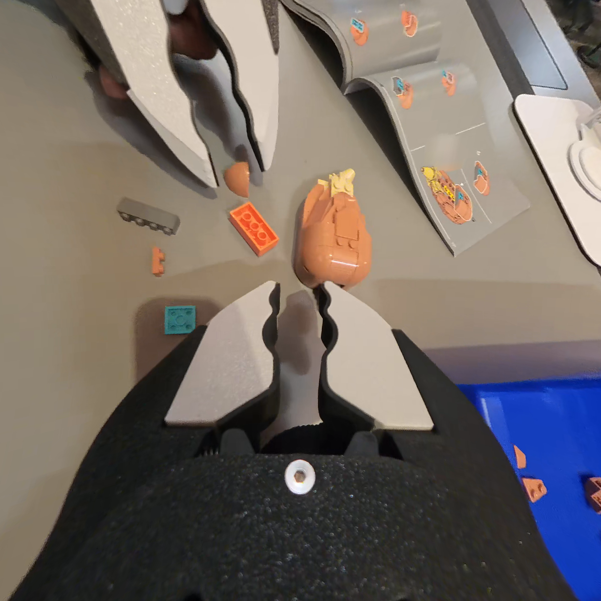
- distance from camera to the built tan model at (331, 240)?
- 151 millimeters
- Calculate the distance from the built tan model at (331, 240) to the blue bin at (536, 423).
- 213 millimeters
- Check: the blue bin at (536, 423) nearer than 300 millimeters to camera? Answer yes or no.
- yes
